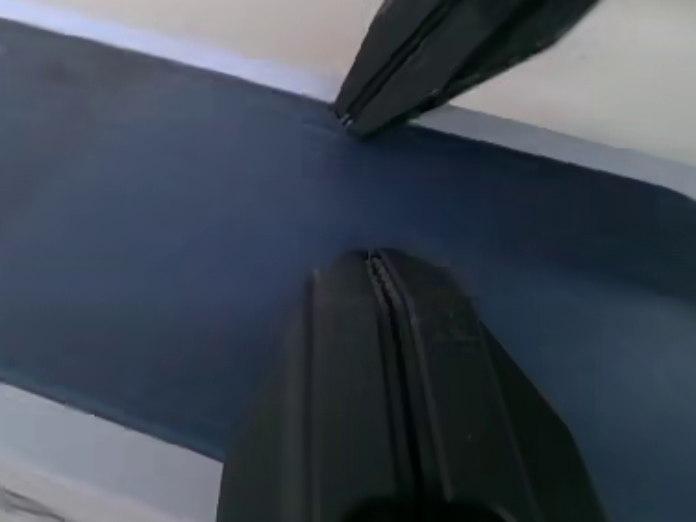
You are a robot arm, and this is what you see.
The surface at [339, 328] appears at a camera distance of 2.8 inches.
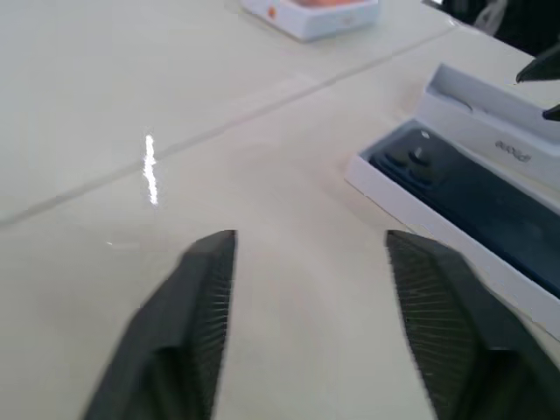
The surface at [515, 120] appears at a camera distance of 13.4 inches.
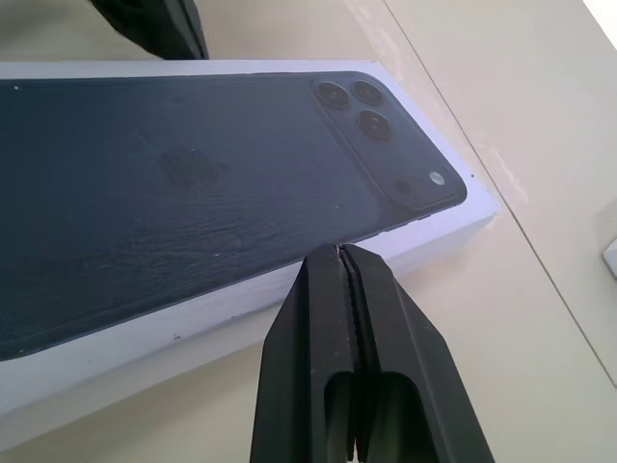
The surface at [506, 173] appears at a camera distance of 10.4 inches.
